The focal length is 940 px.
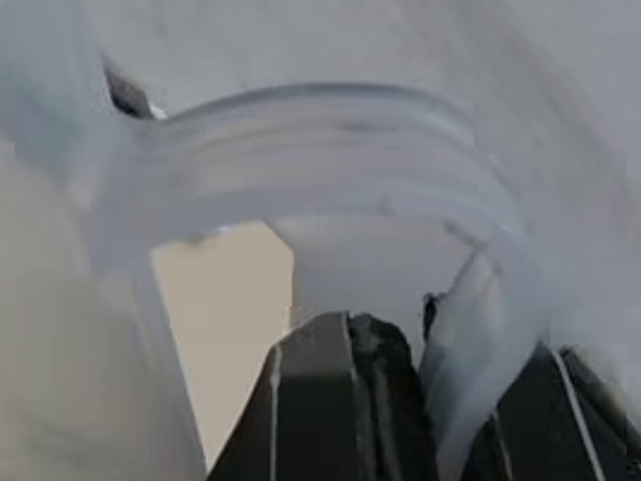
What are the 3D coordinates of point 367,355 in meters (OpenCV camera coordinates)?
(0.004, 0.009, 0.076)

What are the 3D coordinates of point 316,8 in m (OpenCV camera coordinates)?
(-0.002, -0.151, 0.613)

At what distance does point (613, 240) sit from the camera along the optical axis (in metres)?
0.774

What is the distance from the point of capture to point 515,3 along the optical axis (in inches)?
23.41

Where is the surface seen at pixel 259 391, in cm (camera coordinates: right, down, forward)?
(-0.5, 1.2, 7.2)

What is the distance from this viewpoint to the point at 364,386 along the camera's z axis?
7.3 cm

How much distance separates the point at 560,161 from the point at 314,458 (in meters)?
0.668

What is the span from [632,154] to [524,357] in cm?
65.9

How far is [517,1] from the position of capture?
59.3 cm

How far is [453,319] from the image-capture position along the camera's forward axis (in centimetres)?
7.9

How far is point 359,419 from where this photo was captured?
68 millimetres

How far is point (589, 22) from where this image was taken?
23.56 inches

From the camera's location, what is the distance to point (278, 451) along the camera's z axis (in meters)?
0.066

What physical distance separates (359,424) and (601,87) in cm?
61.3

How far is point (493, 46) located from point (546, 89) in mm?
53

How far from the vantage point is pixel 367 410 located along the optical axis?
6.9 cm
